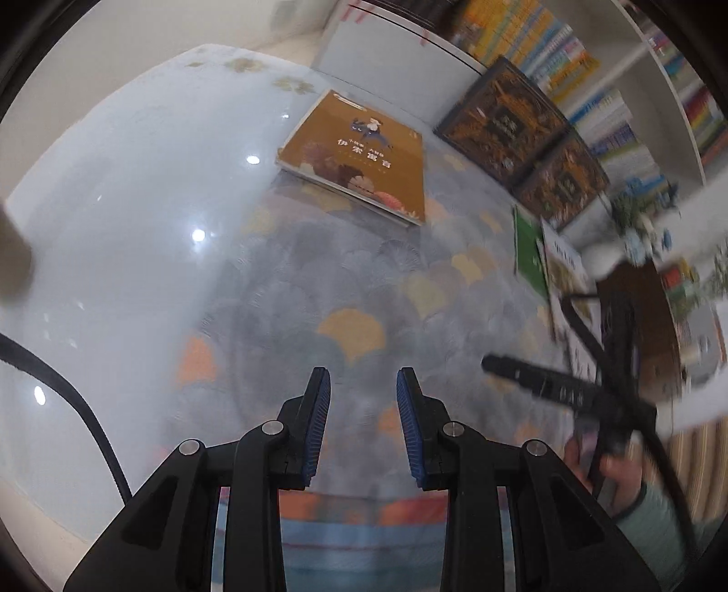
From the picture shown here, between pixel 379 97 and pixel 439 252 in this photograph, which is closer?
pixel 439 252

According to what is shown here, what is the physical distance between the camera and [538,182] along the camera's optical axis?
0.487 m

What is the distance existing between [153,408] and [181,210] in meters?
0.180

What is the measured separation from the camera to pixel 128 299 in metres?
0.174

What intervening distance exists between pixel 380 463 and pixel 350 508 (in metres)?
0.050

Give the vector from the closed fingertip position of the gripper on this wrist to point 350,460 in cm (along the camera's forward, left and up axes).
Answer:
(7.7, 0.8, -9.6)

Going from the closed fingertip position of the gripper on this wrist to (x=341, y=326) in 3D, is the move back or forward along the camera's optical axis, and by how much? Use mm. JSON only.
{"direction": "forward", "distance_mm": 116}

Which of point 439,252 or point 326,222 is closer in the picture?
point 326,222

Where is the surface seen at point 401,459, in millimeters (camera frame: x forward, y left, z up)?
(225, -38, -142)

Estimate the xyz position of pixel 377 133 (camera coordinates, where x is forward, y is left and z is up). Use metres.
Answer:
(0.335, -0.024, 0.233)

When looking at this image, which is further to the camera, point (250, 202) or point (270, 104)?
point (270, 104)

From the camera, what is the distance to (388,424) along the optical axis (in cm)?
23.3

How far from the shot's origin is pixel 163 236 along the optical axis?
204 mm

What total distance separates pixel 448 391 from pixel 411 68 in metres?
0.546

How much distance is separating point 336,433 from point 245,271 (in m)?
0.157

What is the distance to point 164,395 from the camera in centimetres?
16.6

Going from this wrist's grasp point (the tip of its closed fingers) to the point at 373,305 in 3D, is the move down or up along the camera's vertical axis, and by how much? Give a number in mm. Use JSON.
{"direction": "up", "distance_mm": 33}

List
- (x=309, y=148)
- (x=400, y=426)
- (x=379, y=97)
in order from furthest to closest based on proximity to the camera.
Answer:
1. (x=379, y=97)
2. (x=309, y=148)
3. (x=400, y=426)

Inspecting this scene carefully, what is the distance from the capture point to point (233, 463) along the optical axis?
60 millimetres

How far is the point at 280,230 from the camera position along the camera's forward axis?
0.835 ft

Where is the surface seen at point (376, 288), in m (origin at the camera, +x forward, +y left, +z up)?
(0.276, -0.016, 0.015)

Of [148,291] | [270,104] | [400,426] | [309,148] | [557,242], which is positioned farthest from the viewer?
[557,242]

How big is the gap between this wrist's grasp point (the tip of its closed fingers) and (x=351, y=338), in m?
0.116

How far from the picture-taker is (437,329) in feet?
0.955

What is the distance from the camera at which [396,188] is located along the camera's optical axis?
0.303 meters

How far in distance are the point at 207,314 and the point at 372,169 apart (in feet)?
0.776

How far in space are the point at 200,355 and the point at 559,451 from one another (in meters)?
0.507
